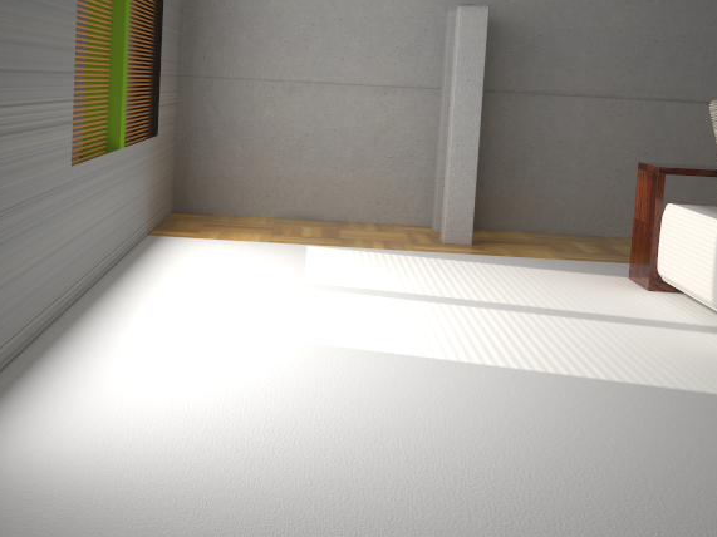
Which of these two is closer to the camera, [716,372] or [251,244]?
[716,372]

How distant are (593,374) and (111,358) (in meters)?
1.91

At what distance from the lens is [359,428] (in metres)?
3.63

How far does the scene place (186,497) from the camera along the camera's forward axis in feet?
9.63

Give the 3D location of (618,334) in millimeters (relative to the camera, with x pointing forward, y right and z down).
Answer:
(5354, 1204, 301)

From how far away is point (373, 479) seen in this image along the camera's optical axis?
125 inches

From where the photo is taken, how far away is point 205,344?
15.0 feet

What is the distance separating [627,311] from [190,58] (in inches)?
167

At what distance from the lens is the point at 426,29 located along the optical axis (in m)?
8.64

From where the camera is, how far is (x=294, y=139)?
8746 millimetres

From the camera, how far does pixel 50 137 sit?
4.44 meters

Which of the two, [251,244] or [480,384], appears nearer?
[480,384]

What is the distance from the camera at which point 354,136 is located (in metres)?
8.76

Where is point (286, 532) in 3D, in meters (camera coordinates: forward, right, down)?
(2.77, -0.18, 0.65)

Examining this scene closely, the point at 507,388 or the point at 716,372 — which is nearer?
the point at 507,388

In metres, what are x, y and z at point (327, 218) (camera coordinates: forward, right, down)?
(8.86, -0.25, -0.40)

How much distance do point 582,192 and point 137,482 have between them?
6.46 m

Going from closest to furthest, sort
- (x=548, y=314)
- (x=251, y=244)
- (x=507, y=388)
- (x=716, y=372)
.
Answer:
(x=507, y=388)
(x=716, y=372)
(x=548, y=314)
(x=251, y=244)

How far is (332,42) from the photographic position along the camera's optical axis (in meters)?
8.63

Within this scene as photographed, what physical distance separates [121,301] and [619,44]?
5048 millimetres

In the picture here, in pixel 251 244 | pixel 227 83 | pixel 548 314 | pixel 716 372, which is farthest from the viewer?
pixel 227 83

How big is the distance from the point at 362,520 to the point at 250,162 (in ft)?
20.1

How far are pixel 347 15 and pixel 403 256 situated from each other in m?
2.35
